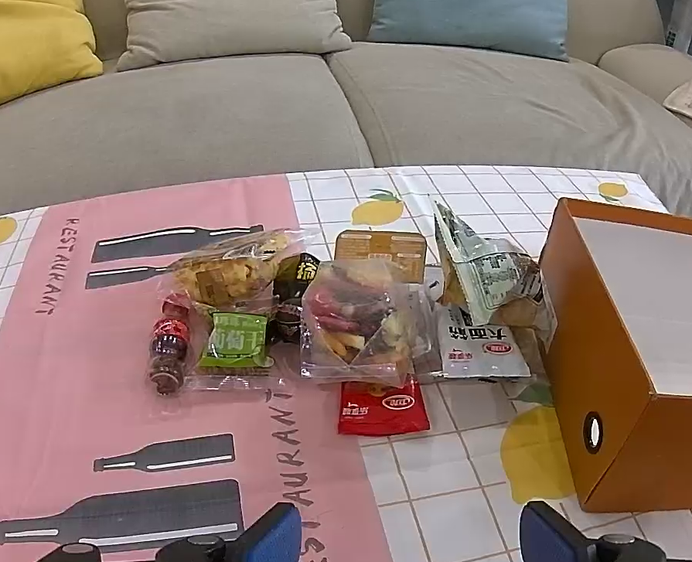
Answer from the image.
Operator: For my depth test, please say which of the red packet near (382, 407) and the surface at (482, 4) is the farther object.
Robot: The surface at (482, 4)
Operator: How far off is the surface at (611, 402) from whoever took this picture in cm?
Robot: Approx. 30.7cm
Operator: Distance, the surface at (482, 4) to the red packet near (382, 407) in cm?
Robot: Approx. 104.6cm
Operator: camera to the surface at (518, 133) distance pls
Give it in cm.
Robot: Approx. 81.1cm
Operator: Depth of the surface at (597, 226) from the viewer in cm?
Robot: Approx. 43.4cm
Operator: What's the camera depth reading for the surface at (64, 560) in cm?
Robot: Approx. 8.1cm
